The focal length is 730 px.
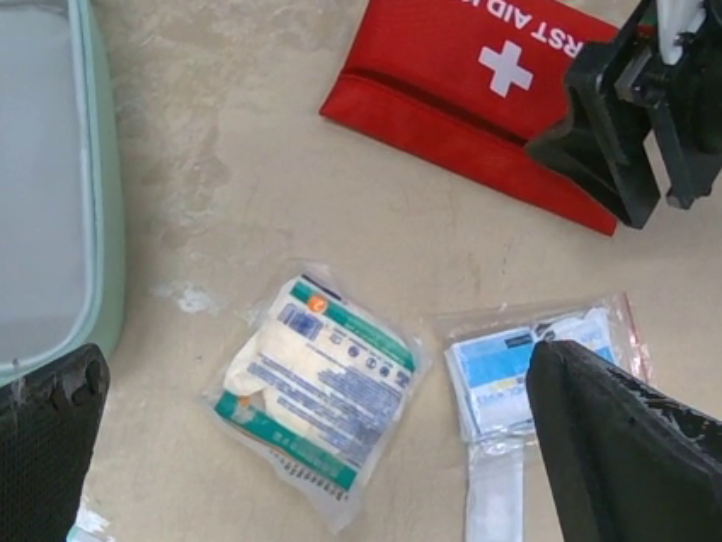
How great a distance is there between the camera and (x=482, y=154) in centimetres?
41.8

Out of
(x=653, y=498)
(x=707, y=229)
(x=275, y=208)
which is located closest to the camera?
(x=653, y=498)

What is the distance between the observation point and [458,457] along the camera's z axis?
400mm

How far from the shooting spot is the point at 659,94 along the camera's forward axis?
0.888 feet

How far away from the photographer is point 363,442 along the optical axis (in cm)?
38.5

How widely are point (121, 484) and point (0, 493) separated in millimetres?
281

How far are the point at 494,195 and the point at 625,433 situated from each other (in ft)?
1.094

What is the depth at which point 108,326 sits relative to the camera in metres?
0.339

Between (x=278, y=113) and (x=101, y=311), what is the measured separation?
169 mm

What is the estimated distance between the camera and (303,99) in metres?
0.428

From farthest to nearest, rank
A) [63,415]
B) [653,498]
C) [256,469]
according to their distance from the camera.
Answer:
[256,469], [63,415], [653,498]

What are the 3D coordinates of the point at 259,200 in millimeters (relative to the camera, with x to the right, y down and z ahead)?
(-57, -40, 412)

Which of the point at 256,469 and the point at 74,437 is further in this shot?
the point at 256,469

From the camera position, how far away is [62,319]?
0.373m

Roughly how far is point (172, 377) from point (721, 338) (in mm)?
321

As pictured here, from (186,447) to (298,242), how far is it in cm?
12.3

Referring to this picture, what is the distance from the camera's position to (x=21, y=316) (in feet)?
1.214

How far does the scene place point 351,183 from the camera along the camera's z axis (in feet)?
1.386

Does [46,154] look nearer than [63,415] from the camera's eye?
No

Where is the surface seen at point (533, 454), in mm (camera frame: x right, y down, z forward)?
(95, 101, 407)

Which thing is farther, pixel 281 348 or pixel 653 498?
pixel 281 348

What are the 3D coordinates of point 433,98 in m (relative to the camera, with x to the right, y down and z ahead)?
(0.041, -0.099, 0.414)
